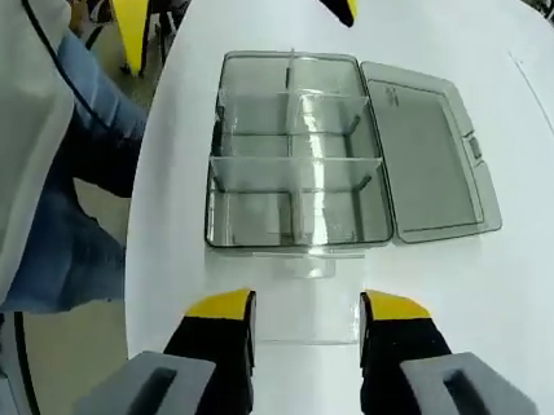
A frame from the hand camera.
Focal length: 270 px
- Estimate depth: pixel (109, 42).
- approximately 127.9 centimetres
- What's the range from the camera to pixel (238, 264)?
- approximately 19.9 centimetres
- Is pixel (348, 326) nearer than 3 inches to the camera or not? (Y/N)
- N
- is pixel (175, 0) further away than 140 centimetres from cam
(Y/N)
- N
